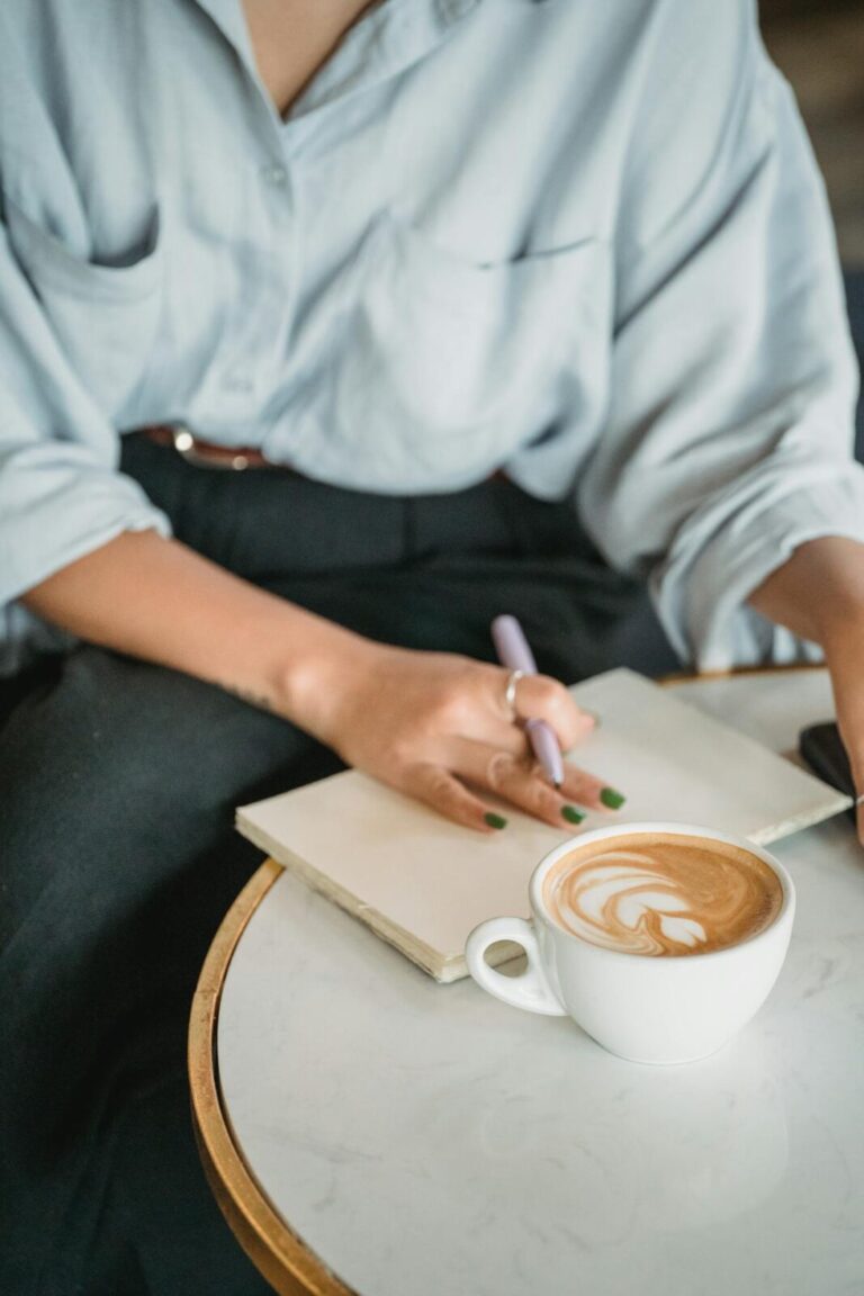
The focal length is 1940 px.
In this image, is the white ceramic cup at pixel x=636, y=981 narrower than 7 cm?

no

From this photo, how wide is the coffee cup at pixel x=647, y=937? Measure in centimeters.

8.7 cm

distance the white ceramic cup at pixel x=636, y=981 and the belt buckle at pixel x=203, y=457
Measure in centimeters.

53.0 cm

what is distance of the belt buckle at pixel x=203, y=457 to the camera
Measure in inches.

43.8 in

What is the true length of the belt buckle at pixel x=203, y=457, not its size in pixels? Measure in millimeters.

46 mm

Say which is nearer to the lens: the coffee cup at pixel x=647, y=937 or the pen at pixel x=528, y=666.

the coffee cup

